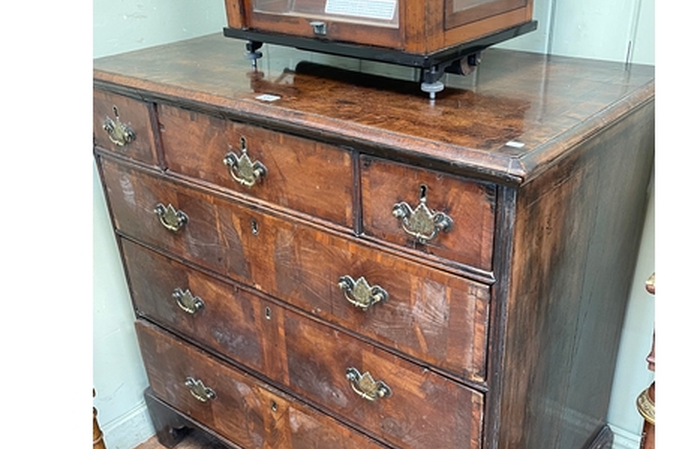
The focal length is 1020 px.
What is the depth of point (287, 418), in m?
1.963
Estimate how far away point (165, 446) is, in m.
2.416
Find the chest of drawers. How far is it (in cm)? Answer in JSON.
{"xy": [385, 283], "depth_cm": 160.9}
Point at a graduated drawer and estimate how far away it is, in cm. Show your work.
Position in the image: (311, 270)
Opposite edges: (104, 180), (484, 338)
Size in pixels = sqrt((484 - 104)^2 + (338 - 180)^2) = 412 px
Actual size: about 69.0 cm
Distance from the camera = focal length * actual size / size in pixels = 1020 * 69.0 / 412 = 170.8 cm
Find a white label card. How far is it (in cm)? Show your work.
Position in the image: (360, 6)
Opposite edges: (326, 3), (394, 9)
Size in pixels = sqrt((394 - 326)^2 + (9 - 3)^2) = 68 px
Actual size: about 11.0 cm
Distance from the camera = focal length * actual size / size in pixels = 1020 * 11.0 / 68 = 165.0 cm
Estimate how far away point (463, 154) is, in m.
1.421
